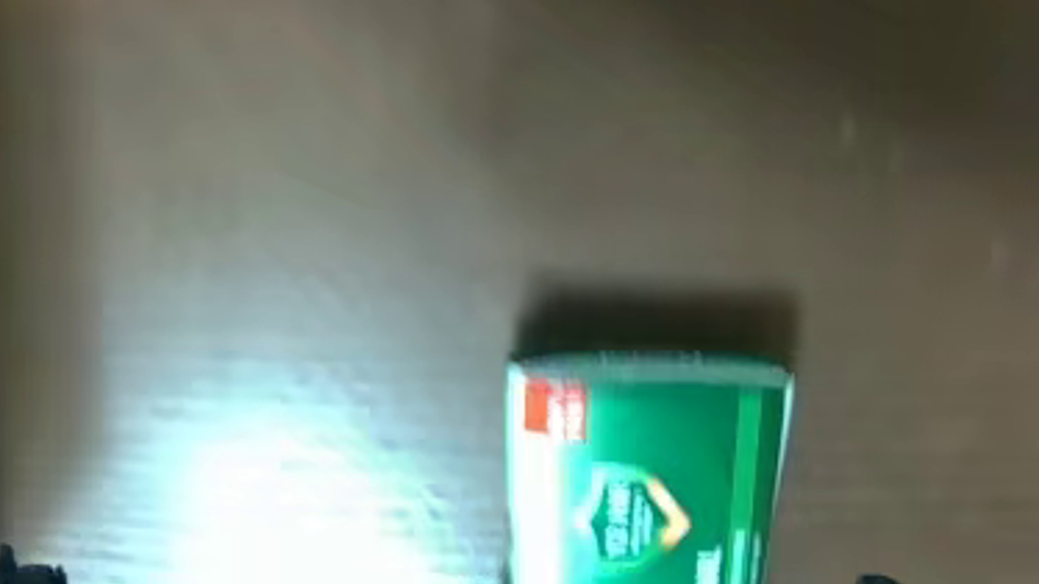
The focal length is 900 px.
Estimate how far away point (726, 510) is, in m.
0.17
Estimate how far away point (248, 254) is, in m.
0.20
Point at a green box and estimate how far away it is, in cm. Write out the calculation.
Location: (645, 432)
Endpoints: (512, 559), (765, 566)
Apparent span = √((765 - 512)² + (566 - 559)²) = 253 px
True span ≈ 4.9 cm
Distance from the camera = focal length · true span / apparent span = 900 · 4.9 / 253 = 17.4 cm
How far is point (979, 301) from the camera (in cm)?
19.4
